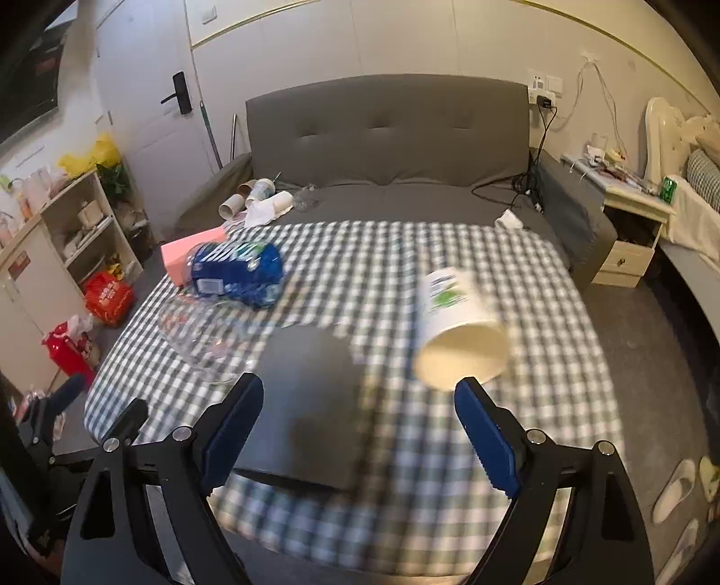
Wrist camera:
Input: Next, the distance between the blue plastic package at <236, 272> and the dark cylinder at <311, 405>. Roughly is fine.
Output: 7 inches
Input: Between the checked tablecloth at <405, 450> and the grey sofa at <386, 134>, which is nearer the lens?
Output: The checked tablecloth
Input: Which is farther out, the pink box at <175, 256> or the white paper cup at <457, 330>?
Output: The pink box
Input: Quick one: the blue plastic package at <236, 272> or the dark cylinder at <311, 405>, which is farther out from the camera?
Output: The blue plastic package
